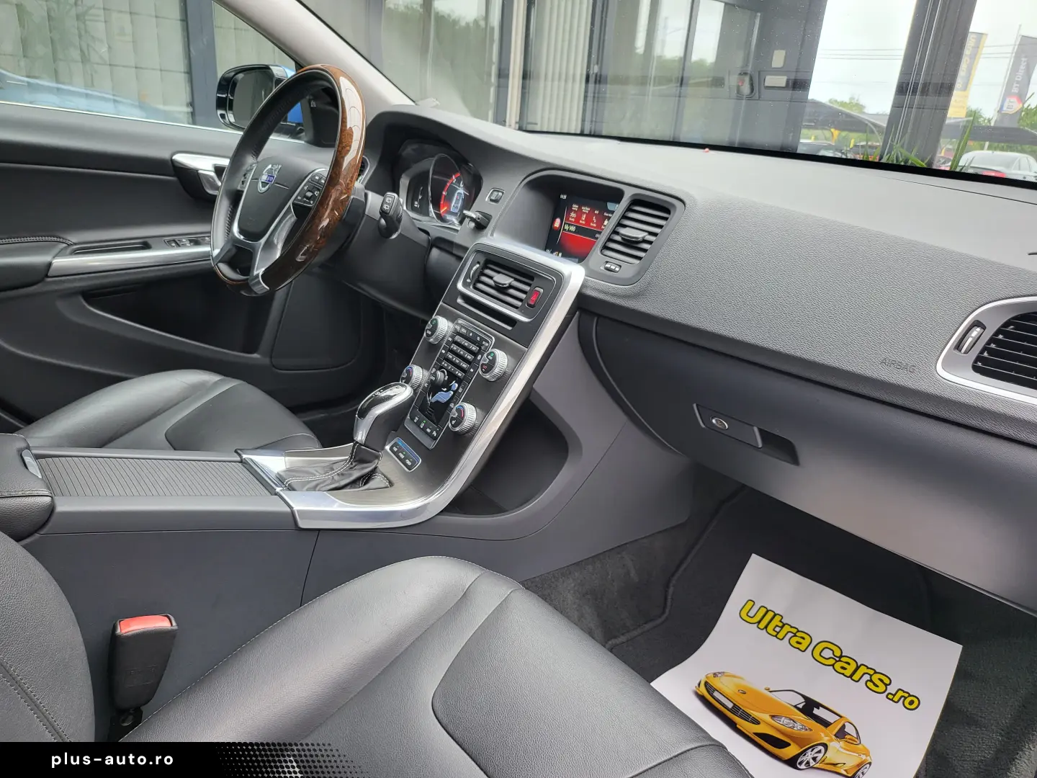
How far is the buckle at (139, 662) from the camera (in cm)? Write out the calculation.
Edges: (139, 616), (139, 708)
True size ≈ 8.4 cm
Size in the image = 708 − 616 = 92 px
Focal length ≈ 720 px
Distance = focal length × true size ÷ size in the image = 720 × 8.4 ÷ 92 = 65.7 cm
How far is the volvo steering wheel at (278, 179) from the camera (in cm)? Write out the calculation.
Edges: (341, 71), (239, 291)
True size ≈ 38.3 cm
Size in the image = √((341 − 239)² + (291 − 71)²) = 242 px
Distance = focal length × true size ÷ size in the image = 720 × 38.3 ÷ 242 = 114.0 cm
